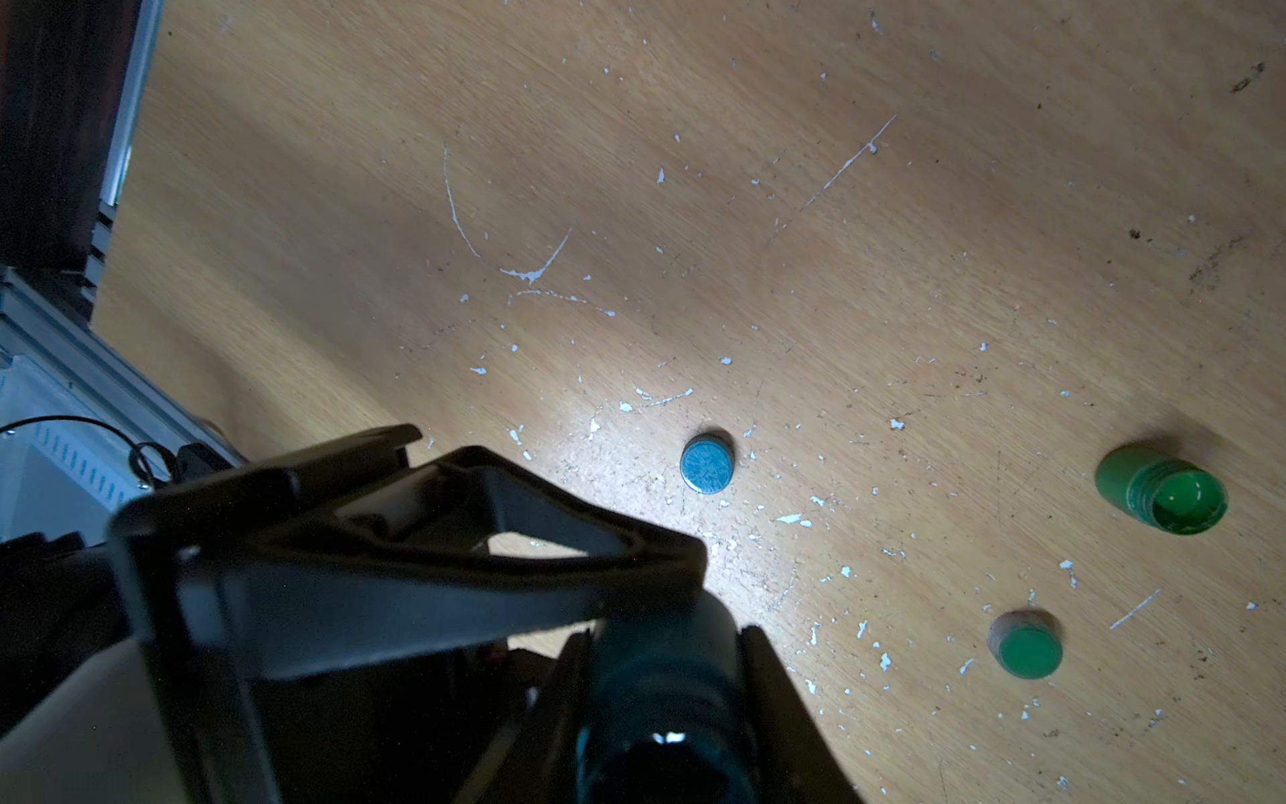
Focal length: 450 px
is the blue lid located at column 707, row 459 thinner than 0.078 m across
(yes/no)
Answer:
yes
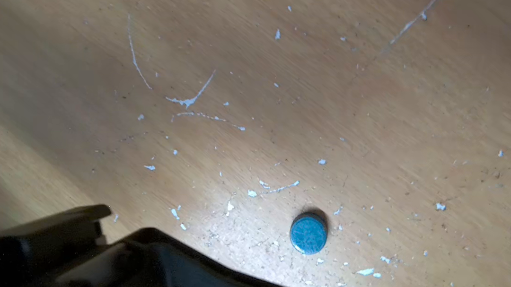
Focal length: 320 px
is the round blue lid located at column 309, row 228 thinner than 0.02 m across
(yes/no)
Answer:
no
